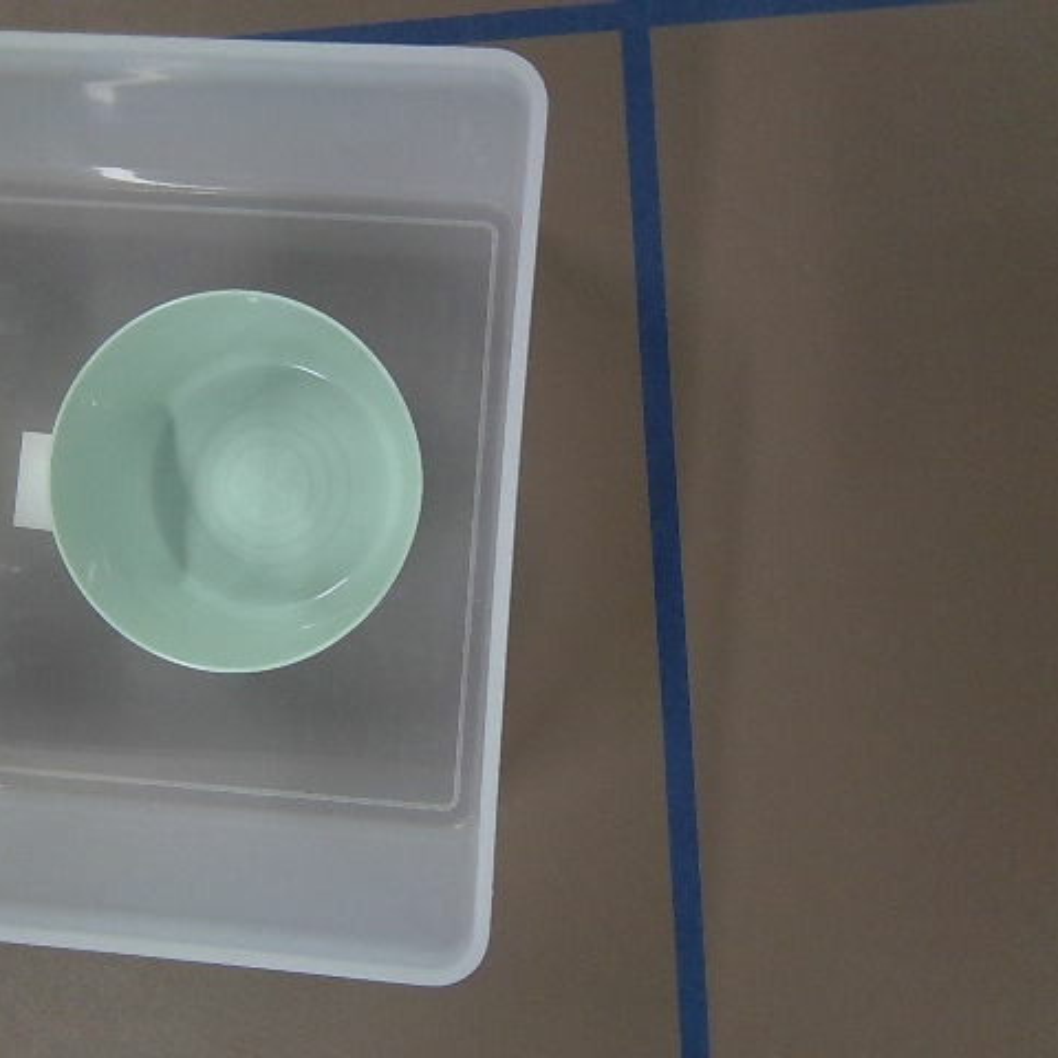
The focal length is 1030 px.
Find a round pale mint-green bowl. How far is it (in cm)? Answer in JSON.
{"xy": [236, 486], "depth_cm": 36.7}
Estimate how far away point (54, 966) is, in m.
0.375
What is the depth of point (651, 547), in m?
0.359
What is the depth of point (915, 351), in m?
0.352
